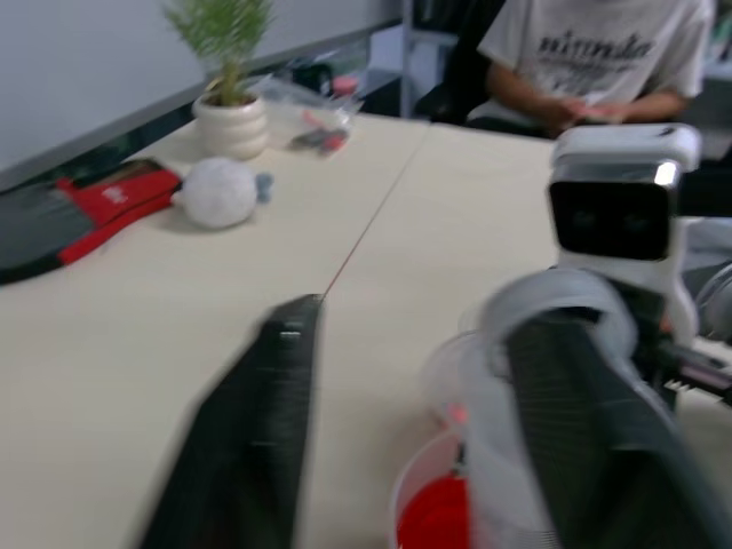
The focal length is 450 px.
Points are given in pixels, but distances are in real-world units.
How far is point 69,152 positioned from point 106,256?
1.315 feet

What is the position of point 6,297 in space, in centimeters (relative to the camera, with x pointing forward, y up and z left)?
(41.0, -2.0, 33.2)

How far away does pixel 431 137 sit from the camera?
733 millimetres

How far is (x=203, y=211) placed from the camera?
48.0 cm

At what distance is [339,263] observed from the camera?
0.462 m

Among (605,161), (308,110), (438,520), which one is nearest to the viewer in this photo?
(605,161)

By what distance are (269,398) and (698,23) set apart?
1.359 metres

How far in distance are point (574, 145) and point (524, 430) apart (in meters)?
0.118

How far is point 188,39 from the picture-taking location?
54.9 cm

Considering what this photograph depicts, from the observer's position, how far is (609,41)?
109.4 centimetres

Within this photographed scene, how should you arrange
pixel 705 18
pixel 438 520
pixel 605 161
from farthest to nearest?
pixel 705 18
pixel 438 520
pixel 605 161

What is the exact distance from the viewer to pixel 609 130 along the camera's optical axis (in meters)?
0.164

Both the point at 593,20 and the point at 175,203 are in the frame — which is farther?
the point at 593,20

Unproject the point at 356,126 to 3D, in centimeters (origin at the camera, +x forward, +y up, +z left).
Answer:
(75.8, 25.2, 1.8)

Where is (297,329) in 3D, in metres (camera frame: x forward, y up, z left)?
(0.081, -0.010, 0.012)

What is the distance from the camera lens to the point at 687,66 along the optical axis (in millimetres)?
1069

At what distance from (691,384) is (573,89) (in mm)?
1214

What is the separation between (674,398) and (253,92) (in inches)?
24.84

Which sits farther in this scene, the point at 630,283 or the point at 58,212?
the point at 58,212

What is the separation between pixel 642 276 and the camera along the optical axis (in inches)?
6.94

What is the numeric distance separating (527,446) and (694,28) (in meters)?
1.326

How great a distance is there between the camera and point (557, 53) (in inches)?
45.54

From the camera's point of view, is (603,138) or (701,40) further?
(701,40)
